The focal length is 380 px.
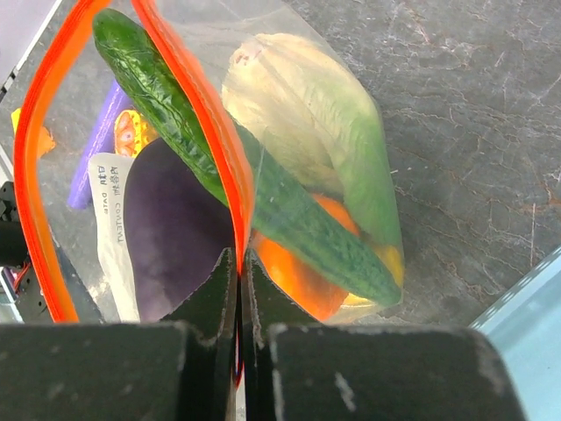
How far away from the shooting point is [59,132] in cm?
49.8

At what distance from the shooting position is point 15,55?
58.2 centimetres

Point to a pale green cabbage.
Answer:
[295,105]

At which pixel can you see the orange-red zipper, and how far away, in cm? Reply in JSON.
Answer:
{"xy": [26, 158], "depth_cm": 16.1}

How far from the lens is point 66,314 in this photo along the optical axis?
162mm

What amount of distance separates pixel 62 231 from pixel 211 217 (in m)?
0.385

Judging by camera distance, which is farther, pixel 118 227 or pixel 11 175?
pixel 11 175

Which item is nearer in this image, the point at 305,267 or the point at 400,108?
the point at 305,267

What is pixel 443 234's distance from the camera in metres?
0.317

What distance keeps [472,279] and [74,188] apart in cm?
43.0

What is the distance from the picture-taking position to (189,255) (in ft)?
0.606

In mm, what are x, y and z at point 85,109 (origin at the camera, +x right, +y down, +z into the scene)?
(-261, -136, 483)

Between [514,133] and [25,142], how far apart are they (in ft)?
1.077

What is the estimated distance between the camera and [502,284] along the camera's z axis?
0.300 m

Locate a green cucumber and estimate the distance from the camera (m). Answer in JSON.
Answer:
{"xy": [304, 224], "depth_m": 0.177}

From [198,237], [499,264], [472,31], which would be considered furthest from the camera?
[472,31]

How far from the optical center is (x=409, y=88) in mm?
337

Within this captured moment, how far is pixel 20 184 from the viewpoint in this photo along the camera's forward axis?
0.161 meters

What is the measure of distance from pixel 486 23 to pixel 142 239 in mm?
316

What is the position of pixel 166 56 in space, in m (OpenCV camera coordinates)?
(-0.039, -0.053, 0.127)
